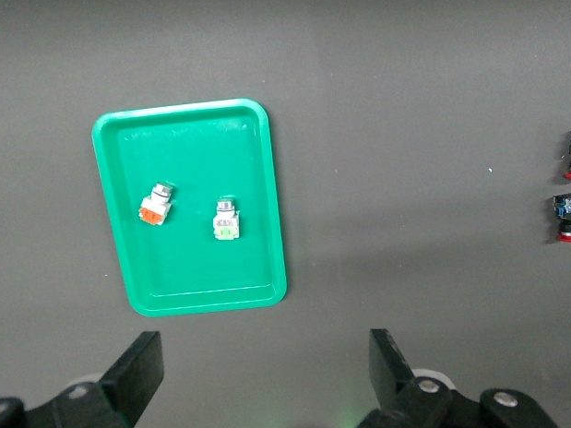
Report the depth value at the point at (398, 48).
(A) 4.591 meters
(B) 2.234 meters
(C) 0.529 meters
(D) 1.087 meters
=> C
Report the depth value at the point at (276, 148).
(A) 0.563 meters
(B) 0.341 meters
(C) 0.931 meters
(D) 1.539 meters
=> A
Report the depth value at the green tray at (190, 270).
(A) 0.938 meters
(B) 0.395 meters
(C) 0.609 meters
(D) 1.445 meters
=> C
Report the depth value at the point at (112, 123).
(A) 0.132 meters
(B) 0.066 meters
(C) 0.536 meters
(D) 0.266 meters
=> C
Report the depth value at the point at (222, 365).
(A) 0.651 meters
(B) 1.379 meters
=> A
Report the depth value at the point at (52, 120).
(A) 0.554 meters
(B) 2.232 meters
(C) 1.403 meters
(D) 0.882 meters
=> A
